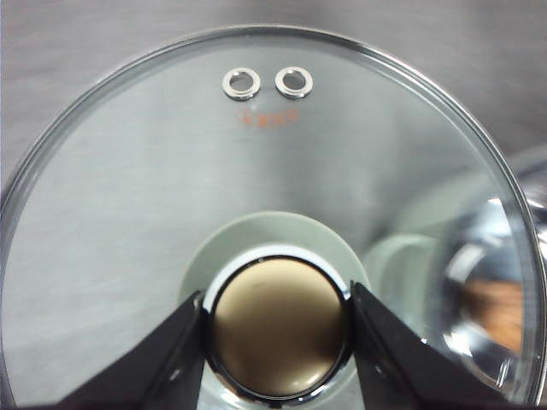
**Point (376, 196) is less than 21 centimetres from camera, true?
1. Yes
2. No**
2

**Point (37, 332) is less than 20 centimetres from camera, true?
1. No
2. Yes**
1

**Point (306, 231) is less than 50 centimetres from camera, true?
1. Yes
2. No**
1

**Point (429, 44) is less than 20 centimetres from camera, true?
1. No
2. Yes**
1

**Point (450, 366) is less than 4 centimetres from camera, true?
1. No
2. Yes**
1

**Point (192, 25) is less than 17 centimetres from camera, true?
1. Yes
2. No**
2

